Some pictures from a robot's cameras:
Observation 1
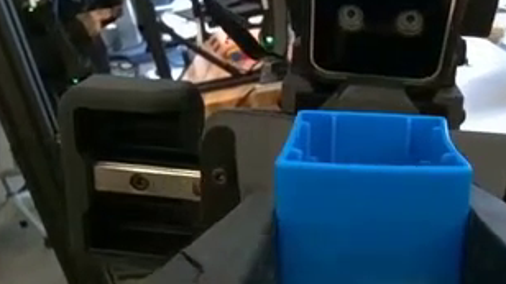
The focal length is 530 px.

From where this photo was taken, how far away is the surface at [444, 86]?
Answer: around 0.172 m
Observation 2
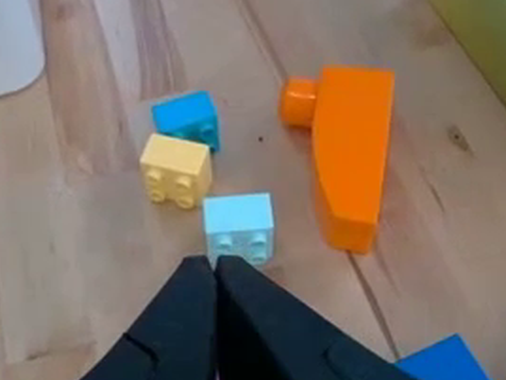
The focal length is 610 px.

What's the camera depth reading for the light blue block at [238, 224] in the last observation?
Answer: around 0.288 m
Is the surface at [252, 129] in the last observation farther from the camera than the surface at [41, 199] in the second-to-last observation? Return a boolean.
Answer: false
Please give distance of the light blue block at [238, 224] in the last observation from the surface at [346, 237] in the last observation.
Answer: around 0.054 m
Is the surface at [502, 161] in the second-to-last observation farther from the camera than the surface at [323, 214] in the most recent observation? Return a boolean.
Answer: false
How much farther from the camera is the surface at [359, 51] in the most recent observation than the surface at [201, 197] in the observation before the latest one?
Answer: 0.233 m
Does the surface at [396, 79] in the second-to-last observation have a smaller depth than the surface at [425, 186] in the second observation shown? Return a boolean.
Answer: true
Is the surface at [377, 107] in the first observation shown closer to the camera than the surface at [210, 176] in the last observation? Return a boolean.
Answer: true
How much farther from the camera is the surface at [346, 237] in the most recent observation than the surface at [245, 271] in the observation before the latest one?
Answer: 0.232 m
